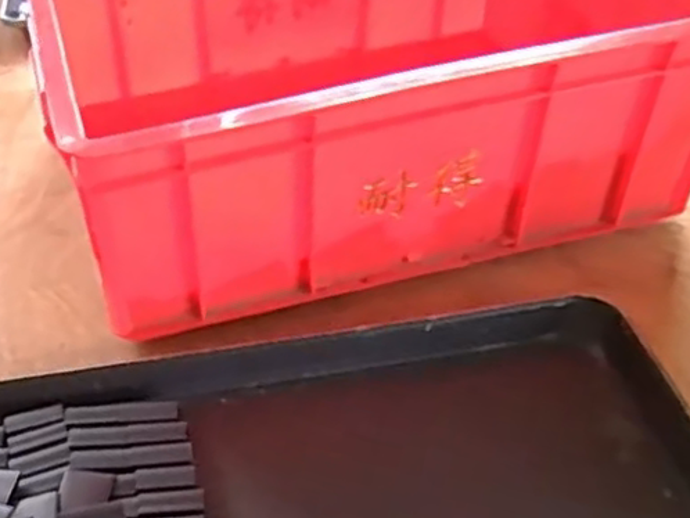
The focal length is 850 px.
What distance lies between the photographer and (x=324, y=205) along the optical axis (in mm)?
501

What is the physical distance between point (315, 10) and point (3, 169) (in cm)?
28.7

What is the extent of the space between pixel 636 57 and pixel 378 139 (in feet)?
0.485

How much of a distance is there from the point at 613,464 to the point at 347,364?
0.489ft

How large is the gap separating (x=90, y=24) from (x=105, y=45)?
22 millimetres

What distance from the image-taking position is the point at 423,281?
56.1 cm

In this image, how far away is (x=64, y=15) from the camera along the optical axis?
0.638m

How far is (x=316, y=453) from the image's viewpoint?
1.617 ft

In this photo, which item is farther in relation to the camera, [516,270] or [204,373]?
[516,270]

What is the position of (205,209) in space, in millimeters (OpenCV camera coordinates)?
(-77, -27, 468)

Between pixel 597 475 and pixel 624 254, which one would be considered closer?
pixel 597 475

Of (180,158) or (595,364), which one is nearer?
(180,158)

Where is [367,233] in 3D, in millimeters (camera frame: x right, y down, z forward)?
(12, -15, 529)

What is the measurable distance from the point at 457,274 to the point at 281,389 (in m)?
0.142

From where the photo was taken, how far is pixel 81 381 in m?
0.485

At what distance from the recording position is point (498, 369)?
1.689ft

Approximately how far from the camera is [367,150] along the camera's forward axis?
48.7cm

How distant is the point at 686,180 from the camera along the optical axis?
595mm

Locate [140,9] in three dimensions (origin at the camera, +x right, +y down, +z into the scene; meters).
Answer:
(-0.160, -0.195, 0.662)

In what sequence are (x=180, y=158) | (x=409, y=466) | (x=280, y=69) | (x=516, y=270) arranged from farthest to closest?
(x=280, y=69) > (x=516, y=270) > (x=409, y=466) > (x=180, y=158)

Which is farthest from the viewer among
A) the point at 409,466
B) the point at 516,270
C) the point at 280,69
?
the point at 280,69

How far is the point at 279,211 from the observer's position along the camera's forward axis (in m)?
0.491

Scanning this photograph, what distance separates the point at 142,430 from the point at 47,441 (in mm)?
52
